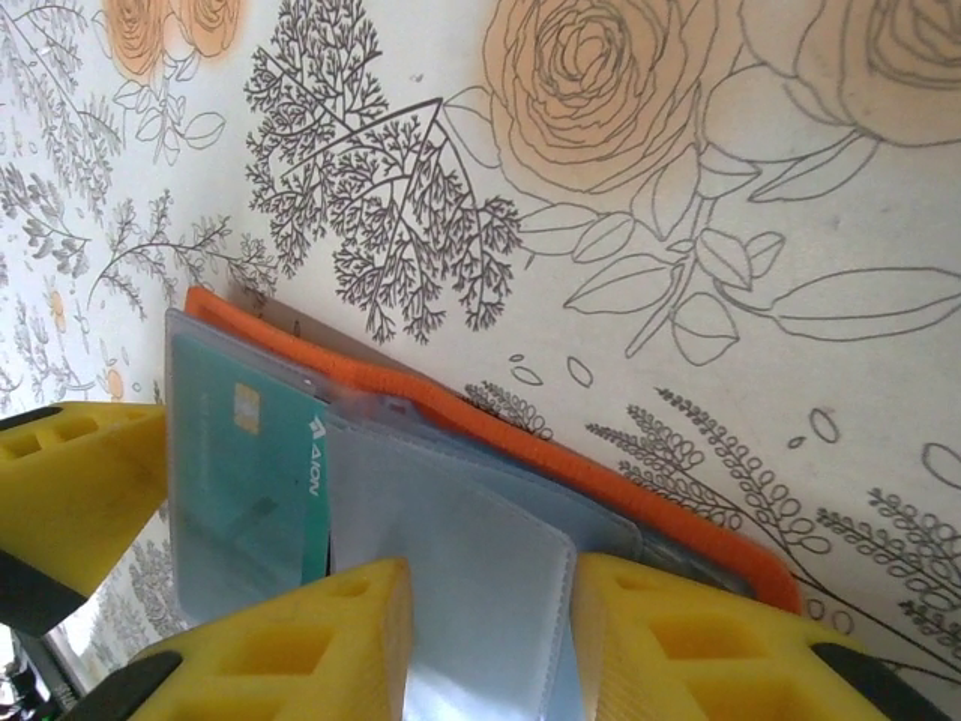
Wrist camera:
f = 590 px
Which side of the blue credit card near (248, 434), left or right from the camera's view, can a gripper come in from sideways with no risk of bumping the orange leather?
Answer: left
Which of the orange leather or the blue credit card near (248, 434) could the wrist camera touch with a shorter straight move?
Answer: the orange leather
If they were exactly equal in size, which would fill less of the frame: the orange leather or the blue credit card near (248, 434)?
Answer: the blue credit card
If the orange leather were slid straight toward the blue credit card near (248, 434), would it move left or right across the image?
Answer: left
